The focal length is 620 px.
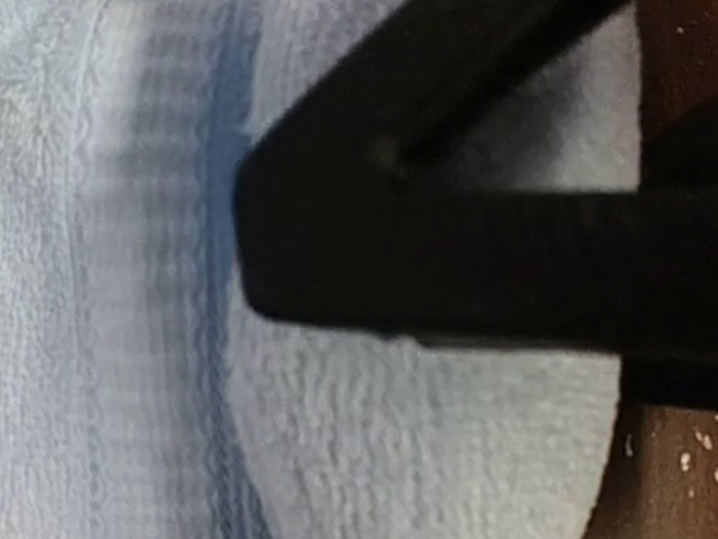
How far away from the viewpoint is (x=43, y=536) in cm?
8.1

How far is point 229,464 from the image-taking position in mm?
91

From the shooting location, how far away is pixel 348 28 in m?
0.069

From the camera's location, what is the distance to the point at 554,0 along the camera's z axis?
37 millimetres

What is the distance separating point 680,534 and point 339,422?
0.102 meters

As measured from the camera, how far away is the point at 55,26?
9.1cm

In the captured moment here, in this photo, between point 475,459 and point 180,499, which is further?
point 180,499

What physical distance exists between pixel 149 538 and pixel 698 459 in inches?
4.71

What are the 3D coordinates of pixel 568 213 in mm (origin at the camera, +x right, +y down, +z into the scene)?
(12, -3, 34)

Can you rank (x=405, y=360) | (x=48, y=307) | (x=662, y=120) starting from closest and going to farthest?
(x=405, y=360) < (x=48, y=307) < (x=662, y=120)

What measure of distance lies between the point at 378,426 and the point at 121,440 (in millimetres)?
45

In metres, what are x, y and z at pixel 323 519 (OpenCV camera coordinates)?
(-0.005, 0.029, 0.068)

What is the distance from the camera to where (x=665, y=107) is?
0.144 m

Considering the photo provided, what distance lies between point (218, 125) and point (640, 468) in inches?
4.33

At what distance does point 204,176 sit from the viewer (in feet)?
0.317

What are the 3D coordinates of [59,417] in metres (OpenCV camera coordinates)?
(-0.046, 0.022, 0.085)

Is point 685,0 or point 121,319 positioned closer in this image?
point 121,319

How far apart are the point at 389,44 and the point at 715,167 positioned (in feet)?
0.276

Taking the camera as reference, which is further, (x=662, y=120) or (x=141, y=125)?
(x=662, y=120)

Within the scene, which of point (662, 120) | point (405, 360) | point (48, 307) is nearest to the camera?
point (405, 360)

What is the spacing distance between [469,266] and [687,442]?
0.395 ft

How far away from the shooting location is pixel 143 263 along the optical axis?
0.093 meters

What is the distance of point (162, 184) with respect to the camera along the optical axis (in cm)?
9.5
